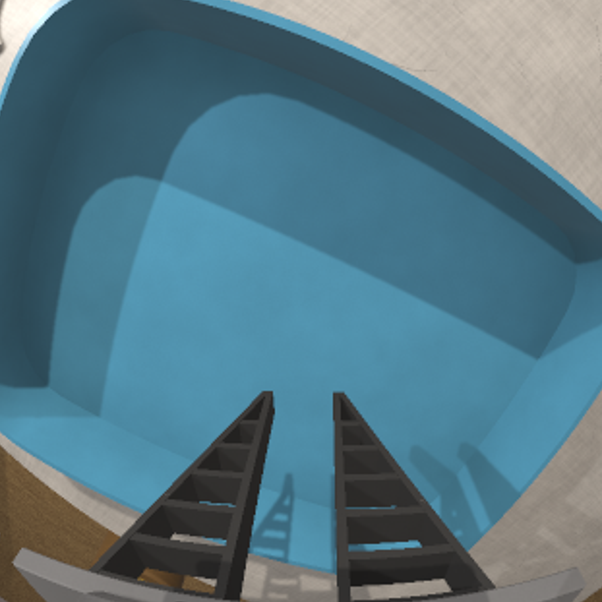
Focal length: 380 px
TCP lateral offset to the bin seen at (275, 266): left by 1.6 cm
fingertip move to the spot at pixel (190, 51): left by 5.7 cm / up by 15.4 cm / forward by 5.6 cm
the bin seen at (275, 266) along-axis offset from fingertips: 5.6 cm
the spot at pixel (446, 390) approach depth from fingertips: 5.8 cm
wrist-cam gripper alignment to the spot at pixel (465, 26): right by 8.1 cm / up by 17.2 cm
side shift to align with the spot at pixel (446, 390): right by 7.8 cm
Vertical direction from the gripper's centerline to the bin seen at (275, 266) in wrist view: up
